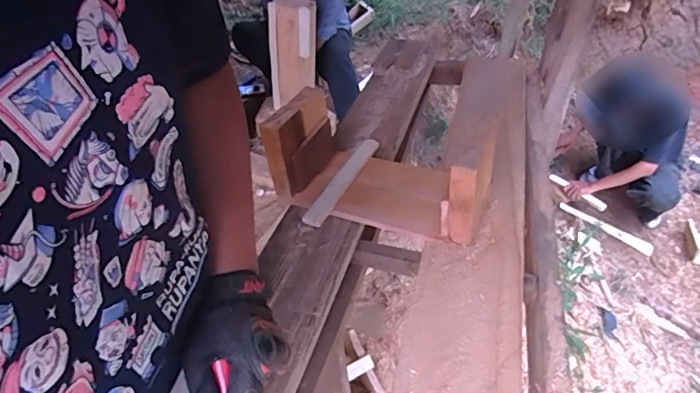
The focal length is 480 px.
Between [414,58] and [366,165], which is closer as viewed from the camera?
[366,165]

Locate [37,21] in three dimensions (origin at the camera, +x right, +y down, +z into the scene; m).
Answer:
(-0.145, -0.081, 0.217)

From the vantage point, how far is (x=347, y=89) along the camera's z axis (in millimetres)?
2203

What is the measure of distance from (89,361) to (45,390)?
0.033m

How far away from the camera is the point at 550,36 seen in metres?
1.320

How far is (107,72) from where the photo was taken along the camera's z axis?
0.848ft

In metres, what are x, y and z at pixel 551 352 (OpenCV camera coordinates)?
(0.299, 0.232, 0.723)

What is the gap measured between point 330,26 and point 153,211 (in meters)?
2.099

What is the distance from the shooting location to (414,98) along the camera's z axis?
1.255m

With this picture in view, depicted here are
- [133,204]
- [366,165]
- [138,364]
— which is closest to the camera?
[133,204]

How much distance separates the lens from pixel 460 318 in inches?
28.96

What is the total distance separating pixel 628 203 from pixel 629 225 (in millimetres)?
112

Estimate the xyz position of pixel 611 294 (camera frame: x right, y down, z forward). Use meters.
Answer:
(1.098, 0.409, 2.037)

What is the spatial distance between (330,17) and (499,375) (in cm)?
197.4

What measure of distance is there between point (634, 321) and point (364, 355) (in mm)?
1306

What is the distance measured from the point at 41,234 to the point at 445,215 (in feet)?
2.158

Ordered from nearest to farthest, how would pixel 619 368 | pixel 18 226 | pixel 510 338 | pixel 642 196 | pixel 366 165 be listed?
pixel 18 226, pixel 510 338, pixel 366 165, pixel 619 368, pixel 642 196

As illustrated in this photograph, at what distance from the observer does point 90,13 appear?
243mm

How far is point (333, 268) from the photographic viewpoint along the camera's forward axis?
0.818 metres

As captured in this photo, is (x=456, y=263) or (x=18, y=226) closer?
(x=18, y=226)

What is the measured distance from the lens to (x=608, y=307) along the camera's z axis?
6.539ft

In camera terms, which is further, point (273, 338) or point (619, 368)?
point (619, 368)

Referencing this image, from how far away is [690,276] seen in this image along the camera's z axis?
2137 millimetres
